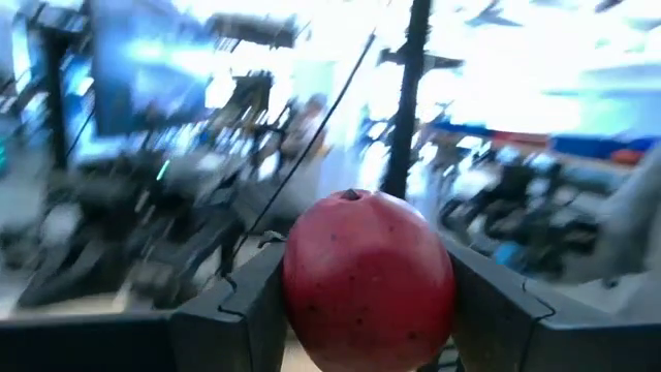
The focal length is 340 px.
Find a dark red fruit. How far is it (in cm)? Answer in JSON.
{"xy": [368, 278], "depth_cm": 7.3}
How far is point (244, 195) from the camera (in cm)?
106.4
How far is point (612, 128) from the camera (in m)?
3.930
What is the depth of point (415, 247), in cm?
7.7
